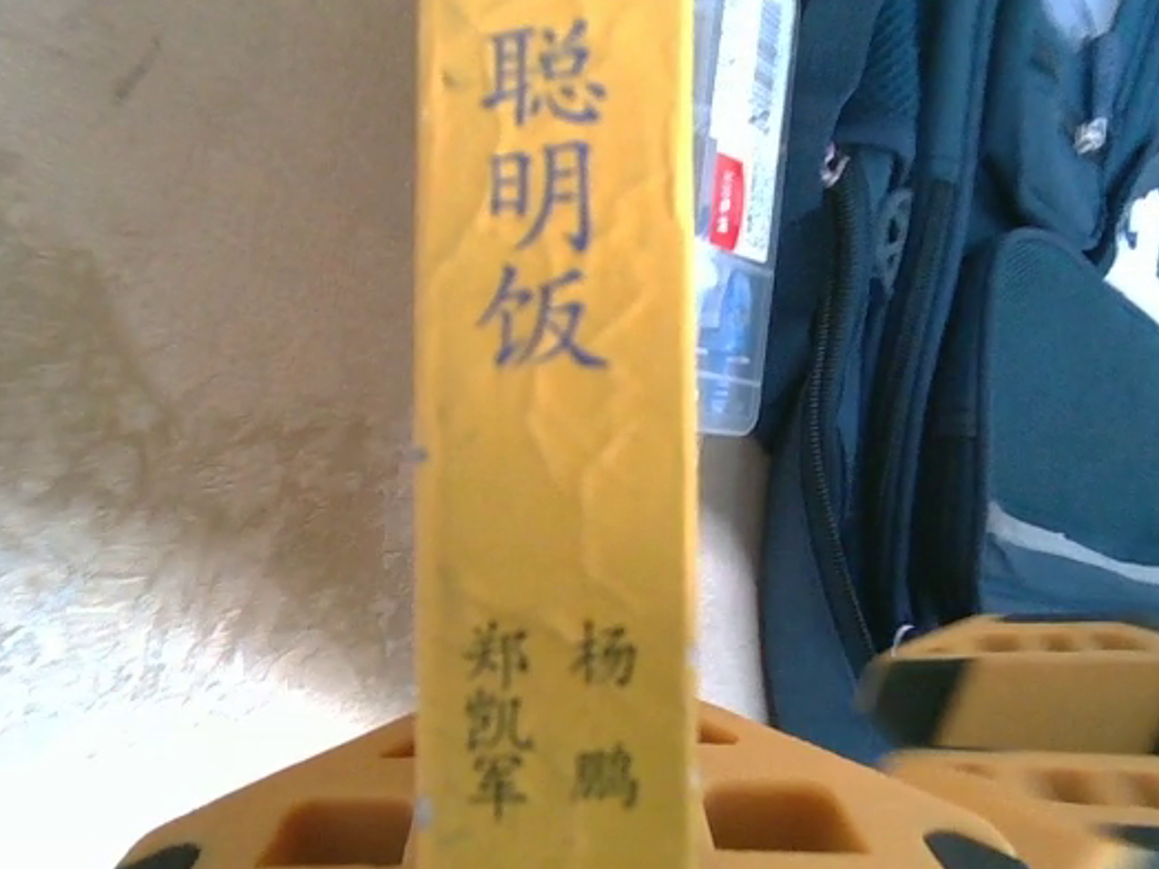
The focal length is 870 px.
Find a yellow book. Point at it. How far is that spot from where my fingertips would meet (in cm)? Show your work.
Where the fingertips would meet: pixel (563, 748), depth ≈ 9.3 cm
Yellow book: pixel (556, 383), depth ≈ 5.1 cm
Forward = object depth − fingertip depth = 5.1 − 9.3 = -4.2 cm
Right of the fingertips ≈ -0.1 cm
Down from the fingertips ≈ -3.7 cm
Straight-line distance = √(forward² + right² + down²) = √((-4.2)² + (-0.1)² + (-3.7)²) = 5.6 cm
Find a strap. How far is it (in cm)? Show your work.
Location: (826, 51)
Opposite edges: (801, 37), (865, 61)
Size in pixels = √((865 − 801)² + (61 − 37)²) = 68 px
Physical size ≈ 1.9 cm
Depth = focal length × physical size / size in pixels = 870 × 1.9 / 68 = 24.3 cm
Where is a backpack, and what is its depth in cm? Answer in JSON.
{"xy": [1022, 78], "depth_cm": 26.1}
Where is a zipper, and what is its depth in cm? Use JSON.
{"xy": [846, 184], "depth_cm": 23.7}
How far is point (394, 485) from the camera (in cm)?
17.5
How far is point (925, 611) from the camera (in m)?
0.264
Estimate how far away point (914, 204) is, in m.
0.249
